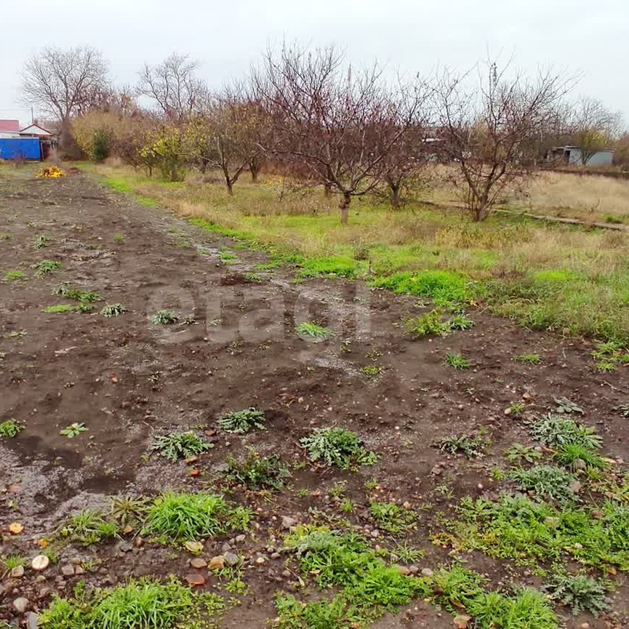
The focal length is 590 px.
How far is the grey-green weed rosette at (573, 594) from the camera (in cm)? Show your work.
Endpoints: (545, 588), (607, 593)
Real size ≈ 25.7 cm
Size in the image = √((607 − 545)² + (593 − 588)²) = 62 px
Depth = focal length × real size / size in the image = 590 × 25.7 / 62 = 244.6 cm
